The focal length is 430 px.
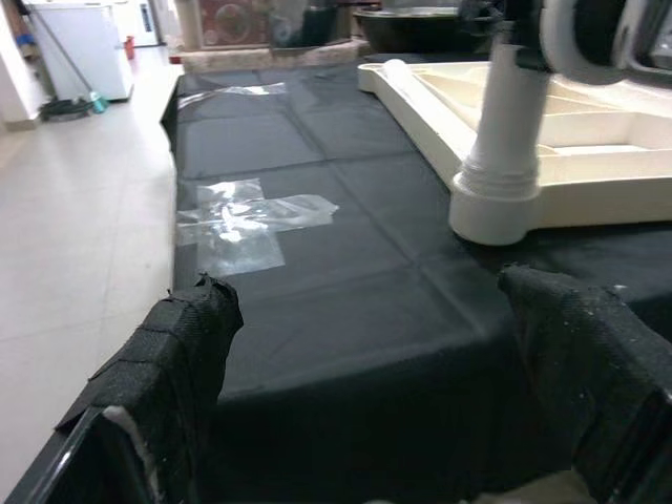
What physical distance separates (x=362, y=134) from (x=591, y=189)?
0.27 meters

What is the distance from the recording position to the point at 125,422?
5.9cm

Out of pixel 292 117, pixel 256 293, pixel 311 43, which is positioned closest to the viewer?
pixel 256 293

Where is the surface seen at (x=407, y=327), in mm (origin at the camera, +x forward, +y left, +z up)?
(228, -34, -41)

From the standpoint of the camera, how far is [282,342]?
0.22 meters

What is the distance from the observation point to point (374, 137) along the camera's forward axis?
49.3 cm

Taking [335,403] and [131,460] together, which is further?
[335,403]

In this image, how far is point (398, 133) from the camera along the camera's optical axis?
50.3 centimetres

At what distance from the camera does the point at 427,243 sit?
30.1cm

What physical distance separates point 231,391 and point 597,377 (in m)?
0.16

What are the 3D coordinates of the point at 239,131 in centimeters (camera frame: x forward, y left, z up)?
(51.9, 12.5, 14.4)

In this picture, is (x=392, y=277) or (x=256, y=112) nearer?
(x=392, y=277)

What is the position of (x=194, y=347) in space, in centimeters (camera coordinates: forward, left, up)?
(7.8, 2.7, -1.8)

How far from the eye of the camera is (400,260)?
0.28 metres

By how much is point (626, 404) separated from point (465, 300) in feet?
0.61

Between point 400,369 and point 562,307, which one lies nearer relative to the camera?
point 562,307

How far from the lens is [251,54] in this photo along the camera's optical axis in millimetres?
1143

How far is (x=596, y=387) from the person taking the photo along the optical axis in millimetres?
70

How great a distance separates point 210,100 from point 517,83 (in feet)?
1.71

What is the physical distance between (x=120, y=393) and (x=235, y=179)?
356mm

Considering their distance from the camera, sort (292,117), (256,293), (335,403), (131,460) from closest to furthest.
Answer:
1. (131,460)
2. (335,403)
3. (256,293)
4. (292,117)

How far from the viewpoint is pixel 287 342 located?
0.22 metres

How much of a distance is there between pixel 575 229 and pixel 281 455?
0.26 metres
